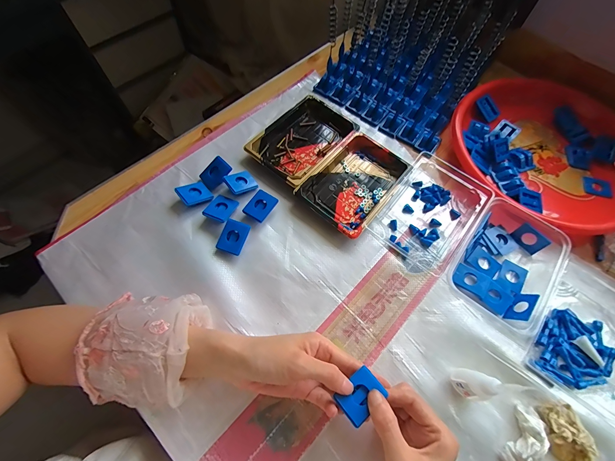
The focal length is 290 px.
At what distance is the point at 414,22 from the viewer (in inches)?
19.60

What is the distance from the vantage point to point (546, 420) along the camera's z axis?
0.32 meters

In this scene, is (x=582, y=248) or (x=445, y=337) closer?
(x=445, y=337)

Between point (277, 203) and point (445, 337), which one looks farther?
point (277, 203)

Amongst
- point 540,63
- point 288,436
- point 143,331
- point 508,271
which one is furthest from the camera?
point 540,63

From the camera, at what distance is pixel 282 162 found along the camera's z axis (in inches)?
18.28

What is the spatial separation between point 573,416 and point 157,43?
4.600ft

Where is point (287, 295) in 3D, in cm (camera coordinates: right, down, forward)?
(-2.6, 8.4, 37.3)

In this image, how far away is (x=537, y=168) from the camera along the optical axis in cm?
47.5

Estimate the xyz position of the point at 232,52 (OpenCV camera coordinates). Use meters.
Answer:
(-0.279, -0.665, 1.075)

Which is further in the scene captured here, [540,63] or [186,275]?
[540,63]

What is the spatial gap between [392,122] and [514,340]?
0.38 metres

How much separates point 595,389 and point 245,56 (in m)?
1.22

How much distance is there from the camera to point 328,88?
0.53 metres

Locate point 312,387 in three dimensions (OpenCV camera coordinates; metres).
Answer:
(0.005, 0.166, 0.304)

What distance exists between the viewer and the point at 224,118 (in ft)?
1.64

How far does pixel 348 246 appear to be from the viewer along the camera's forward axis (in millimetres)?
408

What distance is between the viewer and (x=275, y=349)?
277mm

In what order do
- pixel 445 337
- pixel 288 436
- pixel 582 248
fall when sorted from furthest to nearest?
1. pixel 582 248
2. pixel 445 337
3. pixel 288 436

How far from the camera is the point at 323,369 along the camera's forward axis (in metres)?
0.27

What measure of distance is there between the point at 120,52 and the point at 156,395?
113.9 cm

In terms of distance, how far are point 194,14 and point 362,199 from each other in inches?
41.95

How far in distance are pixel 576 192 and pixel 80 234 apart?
29.81 inches
